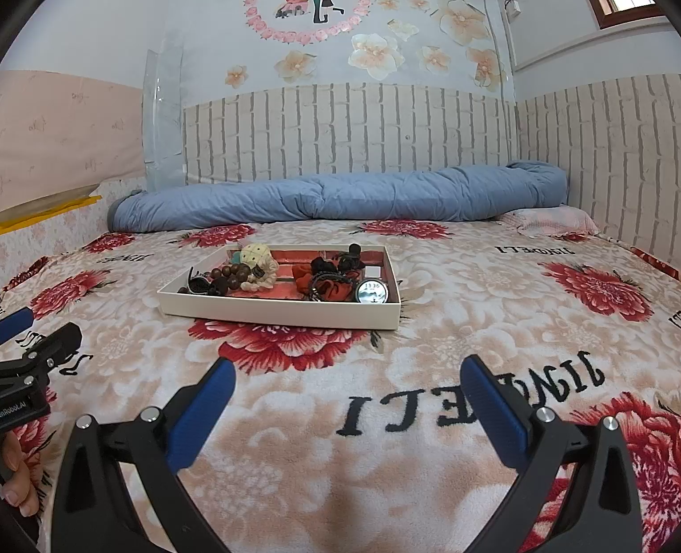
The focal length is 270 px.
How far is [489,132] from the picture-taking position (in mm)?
1163

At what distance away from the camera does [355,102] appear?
1148mm

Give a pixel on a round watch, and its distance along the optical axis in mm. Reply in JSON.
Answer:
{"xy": [372, 292], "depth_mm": 344}

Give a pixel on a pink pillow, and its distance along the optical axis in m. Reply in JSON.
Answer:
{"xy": [550, 221], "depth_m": 0.746}

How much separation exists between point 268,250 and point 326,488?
0.414 metres

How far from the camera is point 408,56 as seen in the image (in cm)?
103.4

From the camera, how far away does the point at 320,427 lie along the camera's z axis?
185 millimetres

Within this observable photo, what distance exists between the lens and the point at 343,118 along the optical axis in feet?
3.881

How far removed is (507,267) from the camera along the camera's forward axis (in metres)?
0.471

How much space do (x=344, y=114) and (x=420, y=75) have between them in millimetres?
462

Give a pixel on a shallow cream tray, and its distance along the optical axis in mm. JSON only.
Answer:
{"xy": [279, 315], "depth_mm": 318}

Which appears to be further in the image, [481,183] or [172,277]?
[481,183]

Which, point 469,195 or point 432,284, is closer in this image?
point 432,284

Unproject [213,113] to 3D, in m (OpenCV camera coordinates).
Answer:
(-0.684, -0.867, 1.153)

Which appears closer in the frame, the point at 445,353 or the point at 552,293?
the point at 445,353

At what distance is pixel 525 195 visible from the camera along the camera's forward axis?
0.803m

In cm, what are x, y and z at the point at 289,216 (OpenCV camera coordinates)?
(-17.7, -20.9, 92.7)

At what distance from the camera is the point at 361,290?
0.348 meters

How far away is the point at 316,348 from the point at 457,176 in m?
0.909

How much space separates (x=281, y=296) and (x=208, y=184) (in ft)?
3.028
